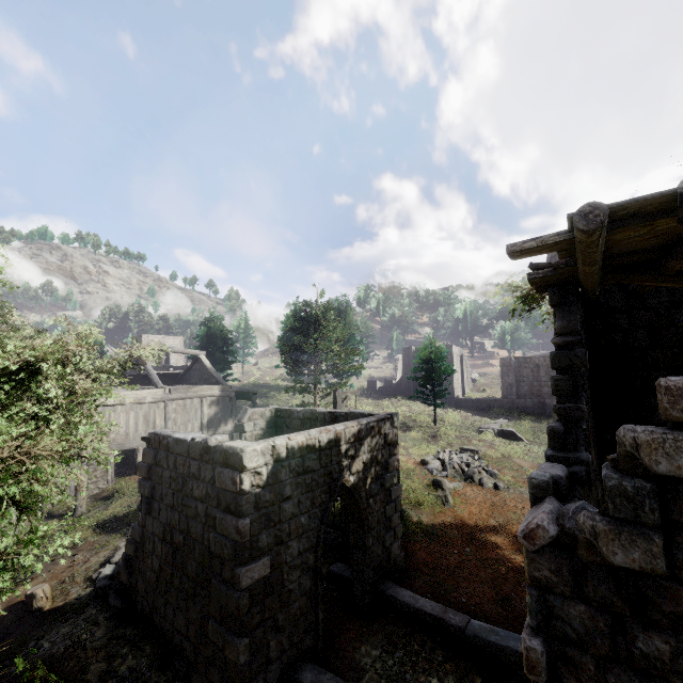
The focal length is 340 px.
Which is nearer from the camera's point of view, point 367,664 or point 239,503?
point 239,503

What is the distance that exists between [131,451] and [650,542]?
28.4 m

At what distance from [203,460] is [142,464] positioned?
9.66 ft

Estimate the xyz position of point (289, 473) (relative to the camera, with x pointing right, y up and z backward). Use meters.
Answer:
(-1.11, -2.83, -7.32)

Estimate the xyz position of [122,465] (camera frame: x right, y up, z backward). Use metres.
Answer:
(-14.26, -8.08, -22.20)

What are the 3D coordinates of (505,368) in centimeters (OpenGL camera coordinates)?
(1709, -284, -3562)

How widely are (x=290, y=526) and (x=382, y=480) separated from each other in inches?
145

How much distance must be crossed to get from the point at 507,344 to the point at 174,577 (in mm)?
63817

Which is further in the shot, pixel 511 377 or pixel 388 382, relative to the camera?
pixel 388 382

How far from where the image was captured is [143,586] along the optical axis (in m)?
8.62

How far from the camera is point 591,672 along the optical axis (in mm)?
3072

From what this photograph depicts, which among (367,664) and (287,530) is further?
(367,664)

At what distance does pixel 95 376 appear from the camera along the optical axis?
1098 centimetres

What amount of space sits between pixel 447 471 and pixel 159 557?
14368 mm

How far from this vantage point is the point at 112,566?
428 inches

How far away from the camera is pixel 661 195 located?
332 centimetres

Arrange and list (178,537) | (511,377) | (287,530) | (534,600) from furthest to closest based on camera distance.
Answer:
(511,377)
(178,537)
(287,530)
(534,600)

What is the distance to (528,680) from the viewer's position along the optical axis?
704cm

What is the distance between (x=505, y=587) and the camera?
1042 cm

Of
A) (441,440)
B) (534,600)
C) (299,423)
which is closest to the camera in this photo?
(534,600)

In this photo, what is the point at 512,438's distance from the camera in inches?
1034

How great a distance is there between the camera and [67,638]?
320 inches

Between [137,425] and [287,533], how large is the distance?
55.8 ft
